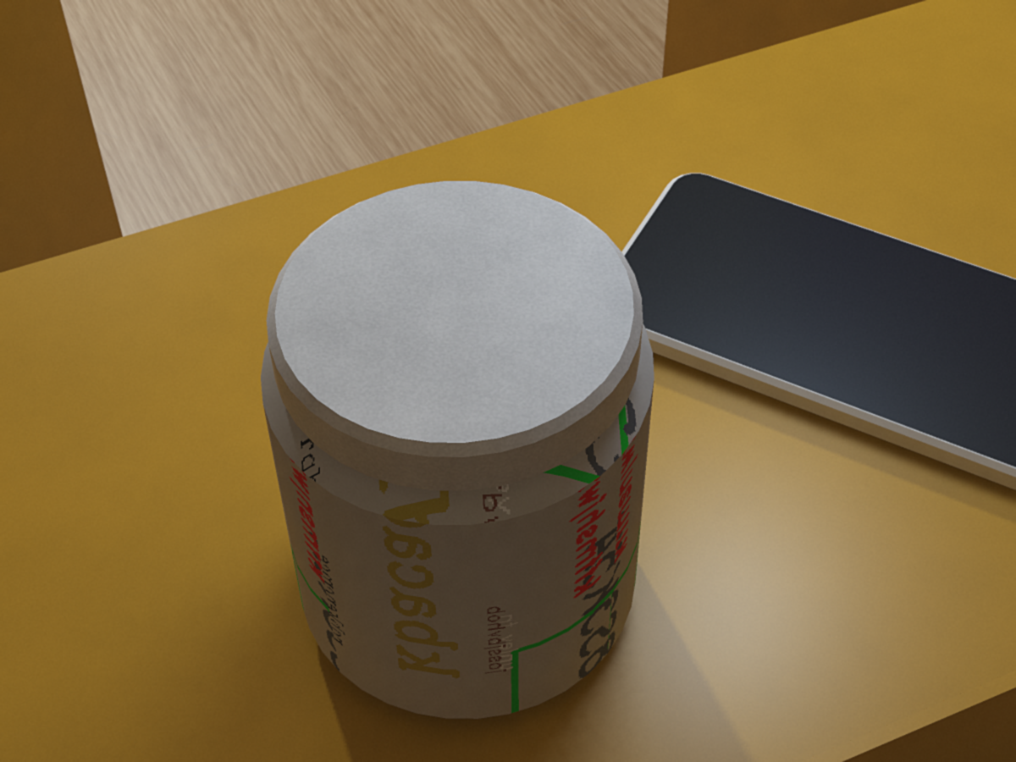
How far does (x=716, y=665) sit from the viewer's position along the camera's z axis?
404 mm

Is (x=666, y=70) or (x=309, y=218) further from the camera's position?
(x=666, y=70)

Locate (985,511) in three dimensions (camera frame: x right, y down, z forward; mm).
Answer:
(128, 35, 434)

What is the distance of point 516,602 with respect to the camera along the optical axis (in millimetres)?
353

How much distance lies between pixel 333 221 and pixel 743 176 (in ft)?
0.665

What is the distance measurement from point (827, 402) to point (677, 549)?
6.3 cm

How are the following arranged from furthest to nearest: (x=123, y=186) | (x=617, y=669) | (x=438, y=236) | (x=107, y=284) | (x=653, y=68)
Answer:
(x=653, y=68) > (x=123, y=186) > (x=107, y=284) > (x=617, y=669) > (x=438, y=236)

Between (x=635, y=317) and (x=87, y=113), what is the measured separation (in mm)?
434

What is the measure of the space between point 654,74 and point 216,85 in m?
0.297

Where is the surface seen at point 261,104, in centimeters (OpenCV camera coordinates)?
(-16.5, -18.5, 107.9)

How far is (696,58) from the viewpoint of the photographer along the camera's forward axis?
2.850 feet

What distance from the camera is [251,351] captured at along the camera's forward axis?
18.64 inches

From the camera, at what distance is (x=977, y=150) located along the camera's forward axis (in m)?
0.528

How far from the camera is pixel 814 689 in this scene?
0.399m

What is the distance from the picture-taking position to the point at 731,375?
460mm

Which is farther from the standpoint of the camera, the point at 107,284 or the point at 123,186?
the point at 123,186

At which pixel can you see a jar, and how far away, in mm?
(461, 443), 316 mm

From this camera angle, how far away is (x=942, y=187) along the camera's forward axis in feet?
1.695
